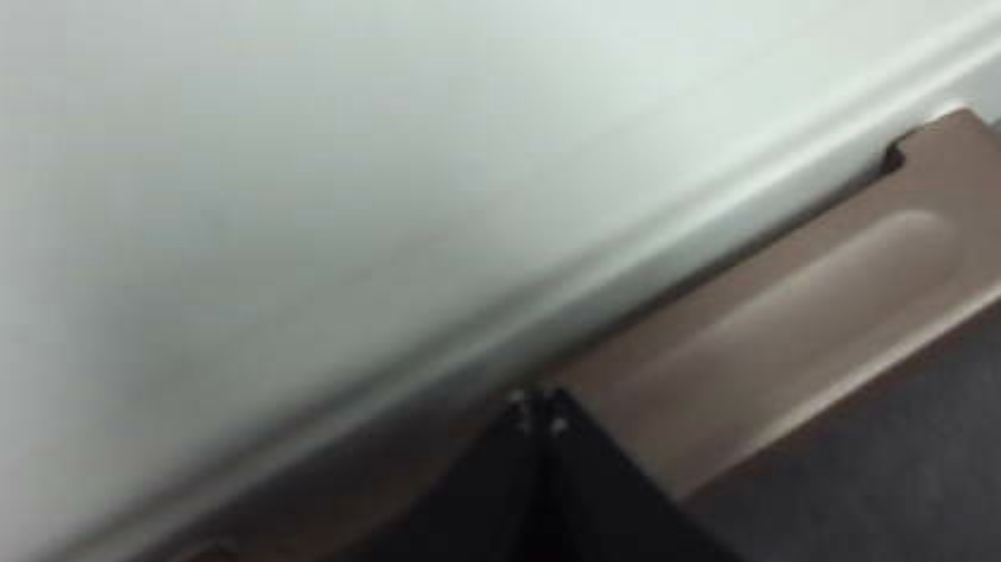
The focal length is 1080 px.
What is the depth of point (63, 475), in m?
0.127
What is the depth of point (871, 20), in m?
0.148
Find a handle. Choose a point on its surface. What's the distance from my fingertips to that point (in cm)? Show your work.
Where the fingertips would meet: pixel (551, 471), depth ~ 12.3 cm
Handle: pixel (718, 375), depth ~ 13.8 cm
Forward = object depth - fingertip depth = 13.8 - 12.3 = 1.5 cm
Right of the fingertips ~ 2.1 cm
Down from the fingertips ~ -0.9 cm
Distance = sqrt(forward**2 + right**2 + down**2) = sqrt(1.5**2 + 2.1**2 + (-0.9)**2) = 2.7 cm
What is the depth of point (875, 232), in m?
0.145
